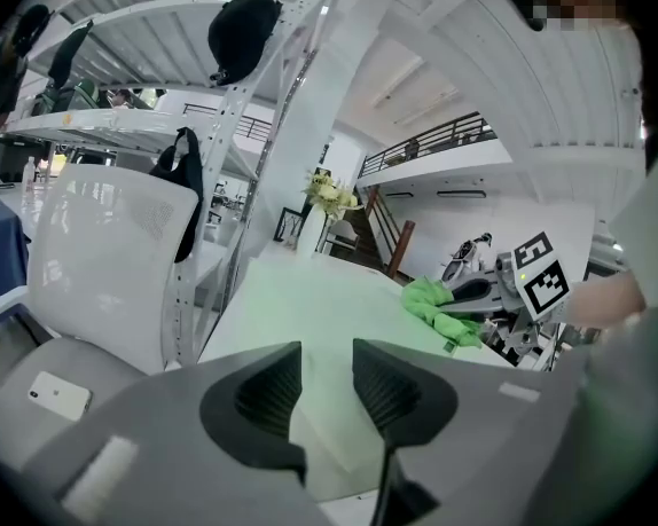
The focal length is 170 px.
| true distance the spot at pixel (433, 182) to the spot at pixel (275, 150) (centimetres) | 437.5 |
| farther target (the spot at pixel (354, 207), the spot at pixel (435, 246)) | spot at pixel (435, 246) |
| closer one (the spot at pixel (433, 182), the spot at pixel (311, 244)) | spot at pixel (311, 244) |
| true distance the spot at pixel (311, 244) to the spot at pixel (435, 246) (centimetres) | 409.0 |
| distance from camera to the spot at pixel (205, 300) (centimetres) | 63.1 |
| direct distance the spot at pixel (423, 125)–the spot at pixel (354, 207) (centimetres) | 505.6 |
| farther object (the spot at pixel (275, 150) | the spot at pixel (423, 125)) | spot at pixel (423, 125) |
